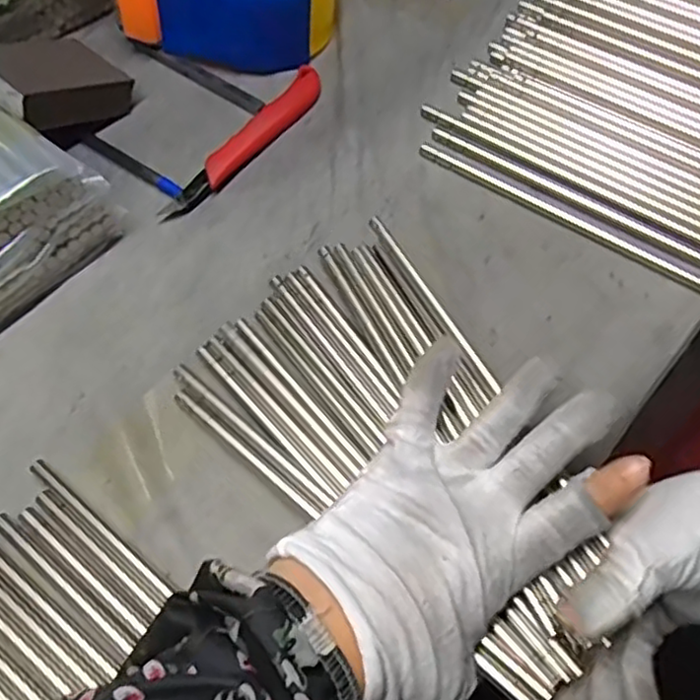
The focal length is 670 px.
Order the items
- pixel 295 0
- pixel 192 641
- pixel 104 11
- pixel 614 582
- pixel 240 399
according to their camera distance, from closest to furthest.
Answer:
pixel 192 641, pixel 614 582, pixel 240 399, pixel 295 0, pixel 104 11

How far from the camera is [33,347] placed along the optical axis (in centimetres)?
36.9

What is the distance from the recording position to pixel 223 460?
33.5 centimetres

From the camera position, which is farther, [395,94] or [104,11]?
[104,11]

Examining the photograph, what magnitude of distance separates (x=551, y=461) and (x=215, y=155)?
0.277 metres

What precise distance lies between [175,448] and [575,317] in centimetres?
22.5

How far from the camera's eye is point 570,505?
0.870 ft

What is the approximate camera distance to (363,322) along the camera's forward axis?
357 mm

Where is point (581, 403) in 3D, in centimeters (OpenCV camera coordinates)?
(10.0, 2.3, 29.0)

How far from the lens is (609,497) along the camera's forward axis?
0.266 m

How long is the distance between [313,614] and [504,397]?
0.125 metres

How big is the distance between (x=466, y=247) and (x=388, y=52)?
17.6 cm

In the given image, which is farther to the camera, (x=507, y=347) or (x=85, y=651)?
(x=507, y=347)

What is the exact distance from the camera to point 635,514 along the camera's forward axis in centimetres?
28.3

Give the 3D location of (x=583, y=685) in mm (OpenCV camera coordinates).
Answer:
(100, 144, 289)

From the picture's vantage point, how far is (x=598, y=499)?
0.266m

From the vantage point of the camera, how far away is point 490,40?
1.562ft

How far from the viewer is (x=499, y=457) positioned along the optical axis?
29.2 cm

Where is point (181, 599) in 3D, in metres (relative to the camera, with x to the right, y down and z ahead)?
(-0.058, 0.086, 0.231)

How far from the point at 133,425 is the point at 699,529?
264 millimetres

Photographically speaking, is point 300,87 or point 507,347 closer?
point 507,347

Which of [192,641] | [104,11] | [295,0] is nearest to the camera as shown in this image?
[192,641]

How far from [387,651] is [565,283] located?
9.03 inches
